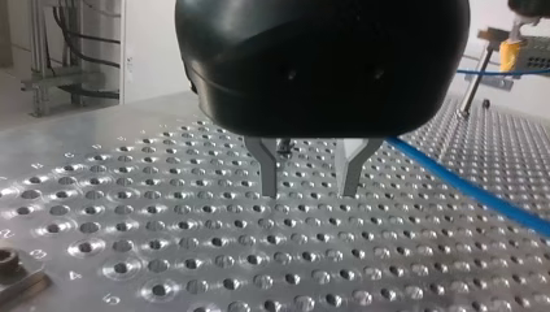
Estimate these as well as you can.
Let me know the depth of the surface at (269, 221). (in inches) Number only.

8.5

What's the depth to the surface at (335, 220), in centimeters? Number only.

23.0

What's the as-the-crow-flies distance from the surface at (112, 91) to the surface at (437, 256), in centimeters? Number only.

198.4

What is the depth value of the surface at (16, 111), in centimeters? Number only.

179.3

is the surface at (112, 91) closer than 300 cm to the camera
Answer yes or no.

Yes.

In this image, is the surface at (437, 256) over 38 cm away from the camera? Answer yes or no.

No.

